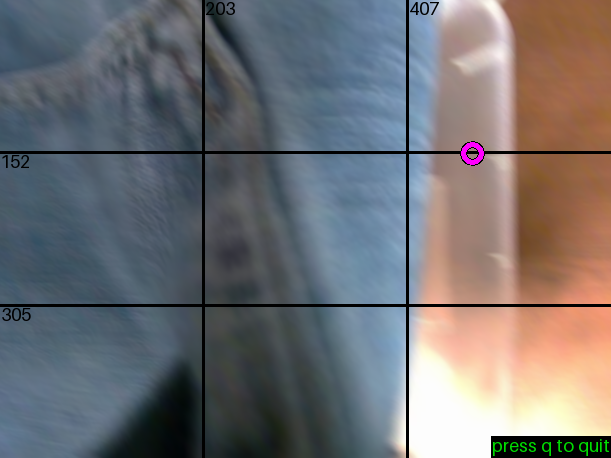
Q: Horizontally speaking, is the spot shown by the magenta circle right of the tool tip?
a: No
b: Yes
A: b
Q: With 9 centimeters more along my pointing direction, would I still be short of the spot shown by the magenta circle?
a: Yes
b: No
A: a
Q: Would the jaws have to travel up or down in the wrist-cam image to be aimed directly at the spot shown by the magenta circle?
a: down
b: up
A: b
